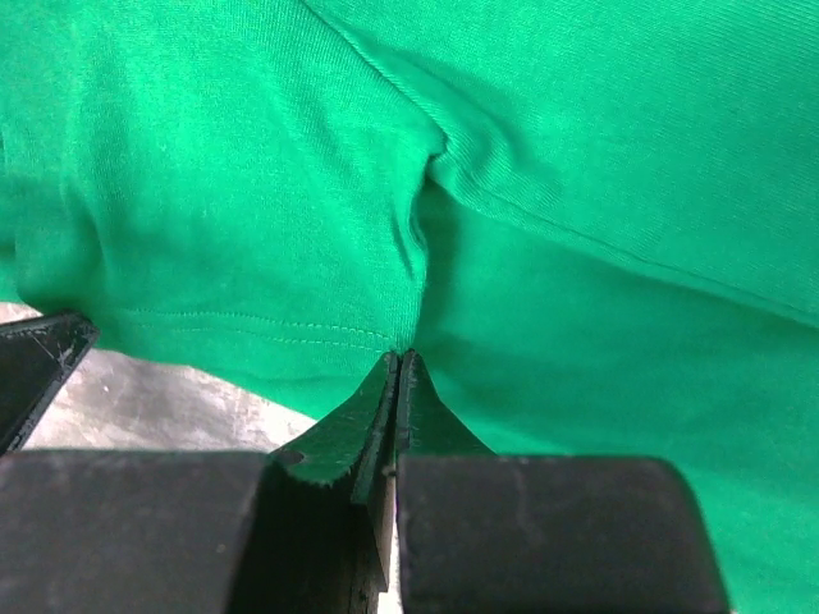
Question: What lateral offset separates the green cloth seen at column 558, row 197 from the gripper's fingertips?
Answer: The lateral shift required before the jaws line up with the green cloth is 3.9 cm to the right.

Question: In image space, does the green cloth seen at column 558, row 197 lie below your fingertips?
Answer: No.

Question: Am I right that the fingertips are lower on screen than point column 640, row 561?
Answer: No.

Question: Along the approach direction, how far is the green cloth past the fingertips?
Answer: The remaining forward travel before the fingers are even with the green cloth is 1.9 cm.

